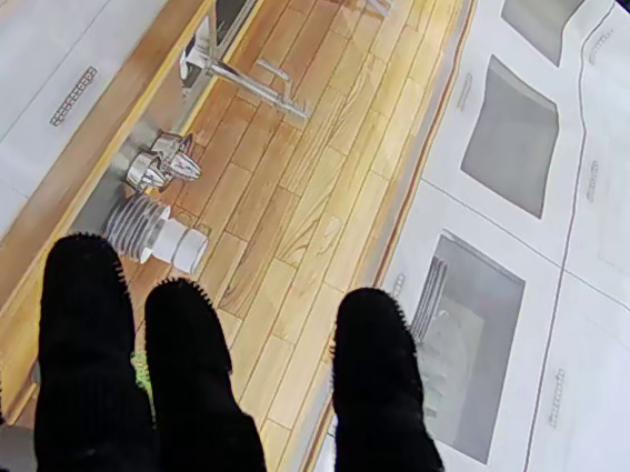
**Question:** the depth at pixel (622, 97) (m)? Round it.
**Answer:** I'd say 1.06 metres.

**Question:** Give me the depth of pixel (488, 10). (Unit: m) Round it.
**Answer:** The depth is 0.95 metres.

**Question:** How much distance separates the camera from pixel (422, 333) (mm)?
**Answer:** I'd say 670 millimetres.

